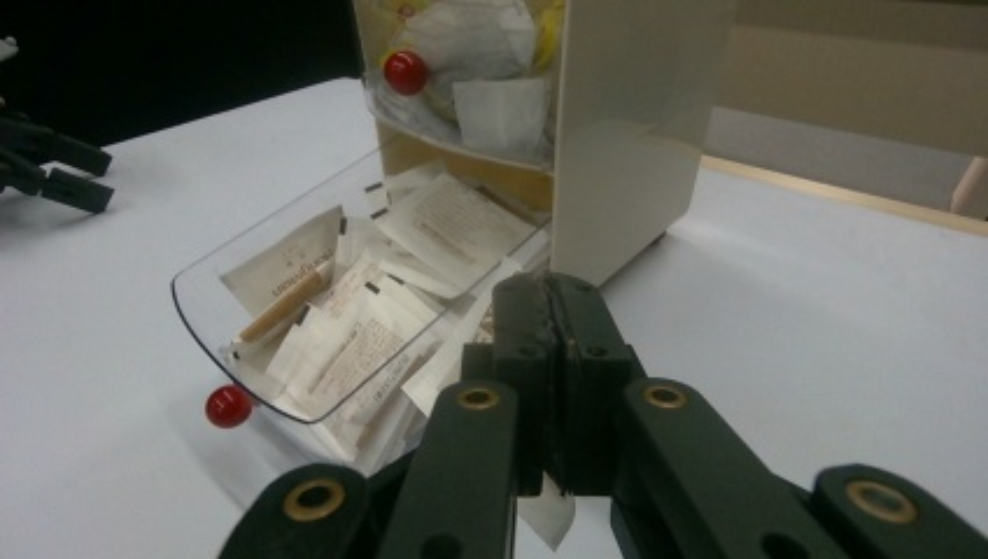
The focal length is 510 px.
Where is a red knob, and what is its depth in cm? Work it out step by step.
Position in the image: (227, 401)
Opposite edges: (213, 391), (243, 421)
Span in the image = sqrt((243 - 213)^2 + (421 - 391)^2) = 42 px
Real span ≈ 1.7 cm
Distance from the camera = focal length * real span / span in the image = 510 * 1.7 / 42 = 20.6 cm
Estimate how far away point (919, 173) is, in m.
1.044
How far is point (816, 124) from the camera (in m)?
1.169
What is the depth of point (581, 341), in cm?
8.0
